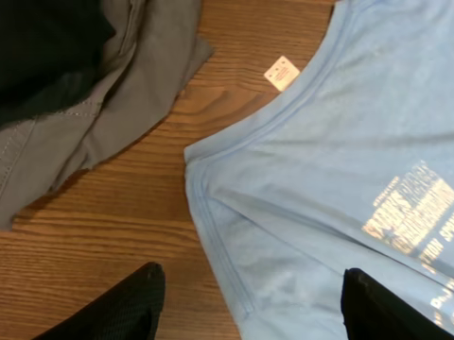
> For the gripper to distance itself from the fabric near <383, 175>, does it need to move left or right?
Left
> Imagine someone sliding the small white tag over to the fabric near <383, 175>. Right or left, in the image?
Right
> Would a 40 cm forward shift leave the gripper's fingertips short of the fabric near <383, 175>? Yes or no?
No
> Where is the small white tag vertically in the frame compared to the fabric near <383, 175>, up or down?
Up
